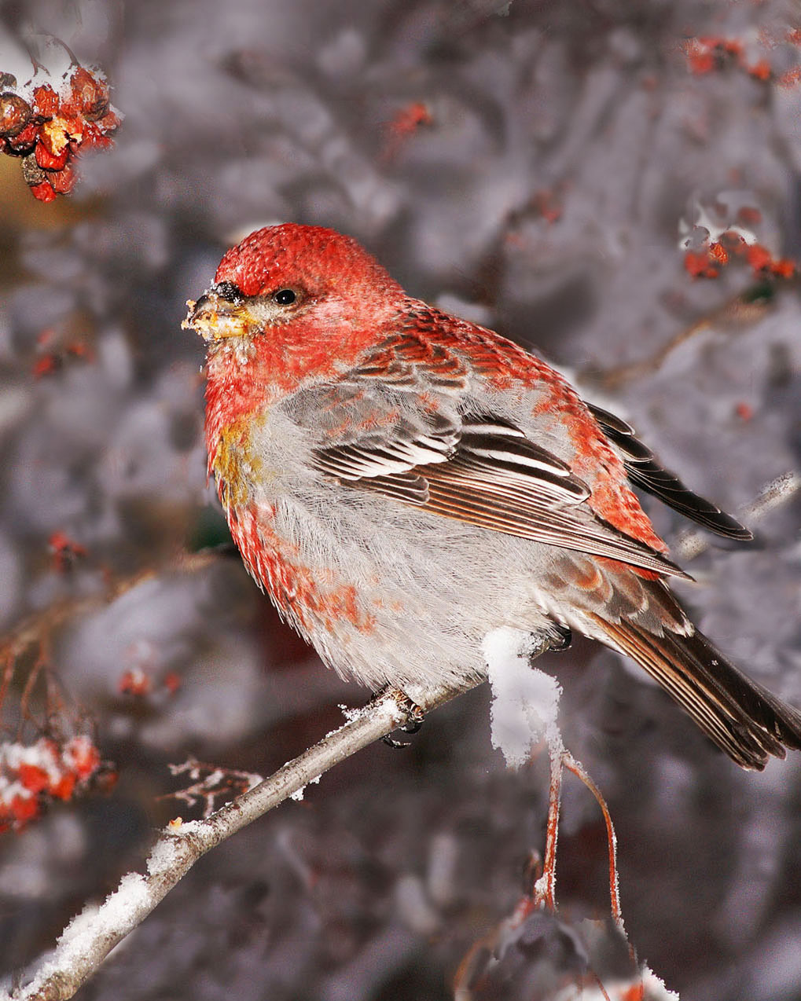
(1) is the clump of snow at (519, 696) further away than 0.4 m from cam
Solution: No
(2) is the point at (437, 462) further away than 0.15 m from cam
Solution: Yes
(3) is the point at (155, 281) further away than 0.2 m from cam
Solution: Yes
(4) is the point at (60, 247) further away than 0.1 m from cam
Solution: Yes
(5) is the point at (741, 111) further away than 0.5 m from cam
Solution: No
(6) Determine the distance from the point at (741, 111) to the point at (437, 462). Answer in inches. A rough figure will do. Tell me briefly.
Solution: Between the point at (741, 111) and the point at (437, 462), the distance is 5 in.
